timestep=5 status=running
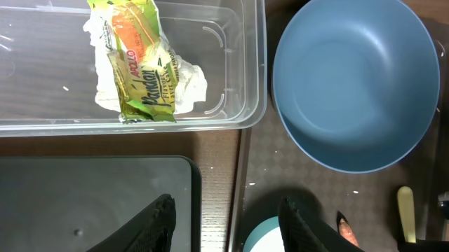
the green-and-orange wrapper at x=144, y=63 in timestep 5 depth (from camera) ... 20.7cm
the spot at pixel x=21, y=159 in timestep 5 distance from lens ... 24.4cm
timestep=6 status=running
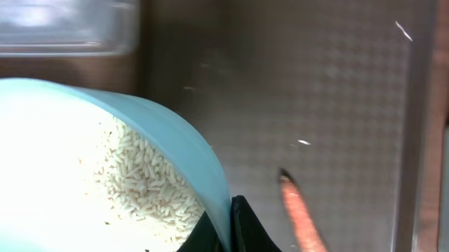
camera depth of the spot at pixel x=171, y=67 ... 21.1cm
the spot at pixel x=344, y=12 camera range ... 23.7cm
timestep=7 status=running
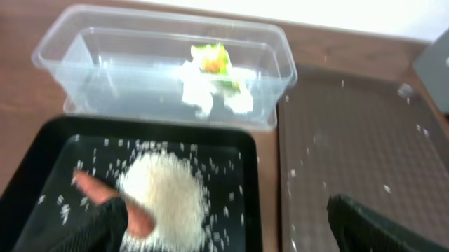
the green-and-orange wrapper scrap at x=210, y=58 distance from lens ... 37.3cm
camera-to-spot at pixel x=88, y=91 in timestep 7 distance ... 29.9cm
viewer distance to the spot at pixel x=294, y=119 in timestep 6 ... 23.2cm
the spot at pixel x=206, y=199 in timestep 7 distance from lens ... 29.5cm
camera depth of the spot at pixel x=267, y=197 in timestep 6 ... 23.0cm
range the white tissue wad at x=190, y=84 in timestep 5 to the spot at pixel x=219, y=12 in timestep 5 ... 10.3cm
